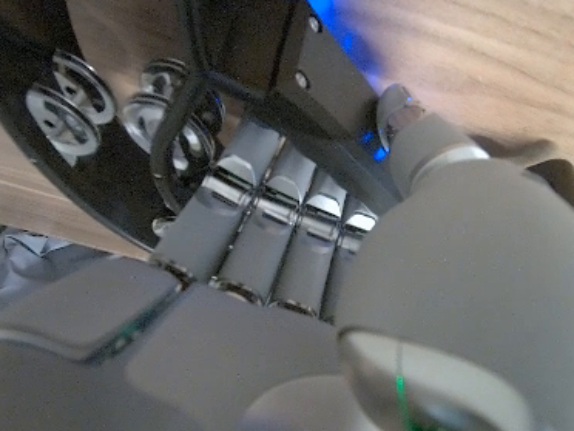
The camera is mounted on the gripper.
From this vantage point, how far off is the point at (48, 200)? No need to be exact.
~39 centimeters

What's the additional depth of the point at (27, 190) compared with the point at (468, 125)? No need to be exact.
~22 centimeters

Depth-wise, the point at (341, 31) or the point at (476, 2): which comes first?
The point at (476, 2)

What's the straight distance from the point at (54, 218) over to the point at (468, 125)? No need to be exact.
~46 centimeters

